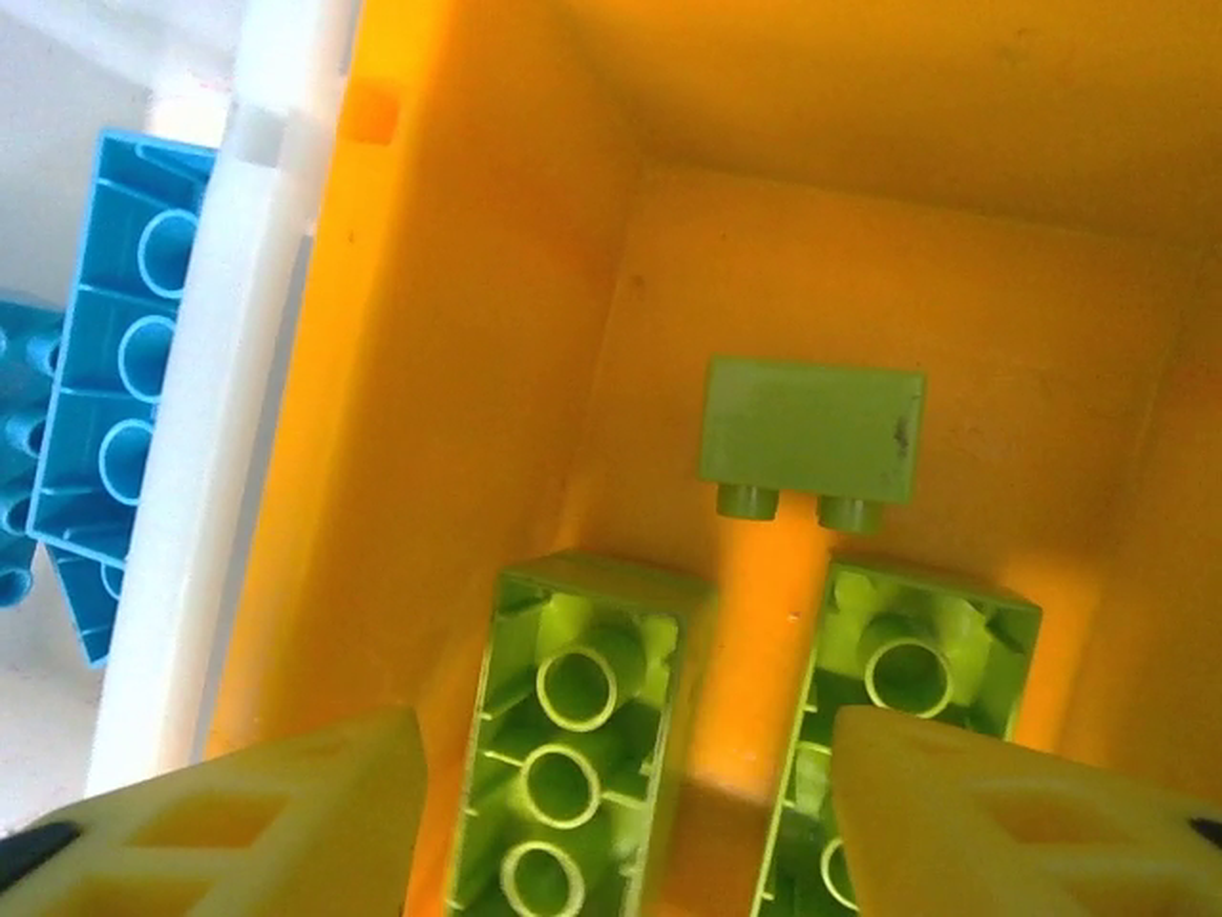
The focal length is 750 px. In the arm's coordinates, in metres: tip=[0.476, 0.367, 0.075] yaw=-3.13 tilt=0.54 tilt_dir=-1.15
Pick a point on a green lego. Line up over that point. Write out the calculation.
Green lego: at (829, 430)
Going straight down, the gripper lands at: (660, 694)
Error right in the picture ≈ 0.026 m
Error up in the picture ≈ 0.040 m
Picture right, in the arm's axes = (cos(yaw), sin(yaw)) = (cos(-3.13), sin(-3.13)) = (-1.000, -0.012)
Picture up, in the arm's axes = (-sin(yaw), cos(yaw)) = (0.012, -1.000)
Move = error right · picture right + error up · picture up = 0.026 · (-1.000, -0.012) + 0.040 · (0.012, -1.000) = (-0.026, -0.040) m
Goal = tip + move = (0.476, 0.367) + (-0.026, -0.040) = (0.450, 0.327) m
Distance to move = √((-0.026)² + (-0.040)²) = 0.048 m
Lined up before moving (within 0.02 m)? 0.048 ≥ 0.02, so no
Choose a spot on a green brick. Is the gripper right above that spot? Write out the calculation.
Green brick: at (909, 640)
Going straight down, the gripper lands at: (660, 694)
Error right in the picture ≈ 0.037 m
Error up in the picture ≈ 0.009 m
Picture right, in the arm's axes = (cos(yaw), sin(yaw)) = (cos(-3.13), sin(-3.13)) = (-1.000, -0.012)
Picture up, in the arm's axes = (-sin(yaw), cos(yaw)) = (0.012, -1.000)
Move = error right · picture right + error up · picture up = 0.037 · (-1.000, -0.012) + 0.009 · (0.012, -1.000) = (-0.037, -0.009) m
Goal = tip + move = (0.476, 0.367) + (-0.037, -0.009) = (0.439, 0.358) m
Distance to move = √((-0.037)² + (-0.009)²) = 0.038 m
Lined up (within 0.02 m)? 0.038 ≥ 0.02, so no
